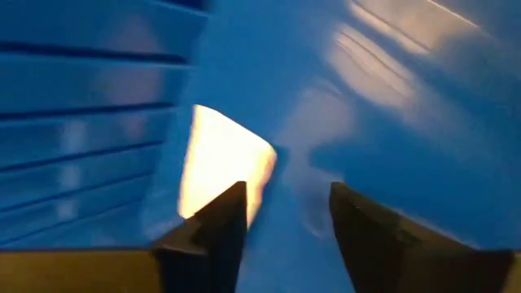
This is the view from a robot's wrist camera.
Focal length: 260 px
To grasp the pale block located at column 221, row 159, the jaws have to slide left.
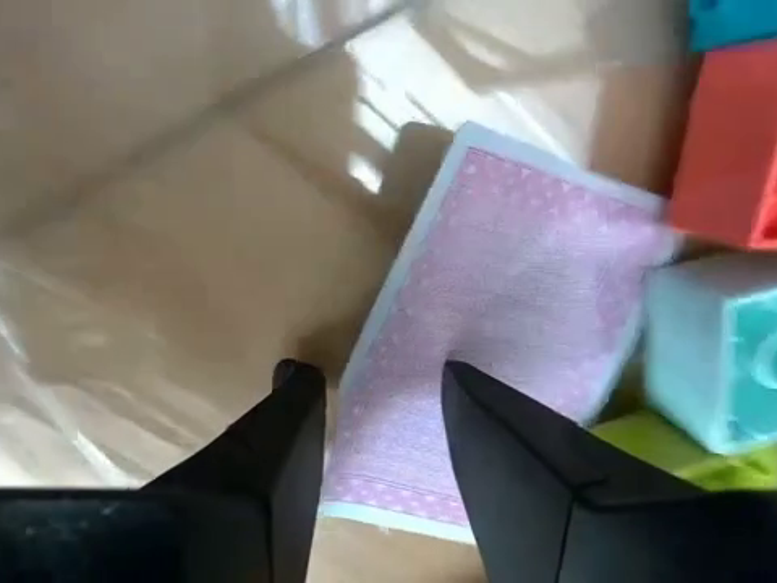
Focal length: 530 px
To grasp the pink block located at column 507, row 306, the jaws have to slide right.
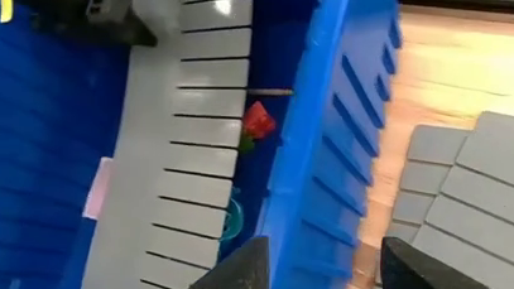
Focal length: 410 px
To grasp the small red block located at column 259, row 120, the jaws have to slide left.
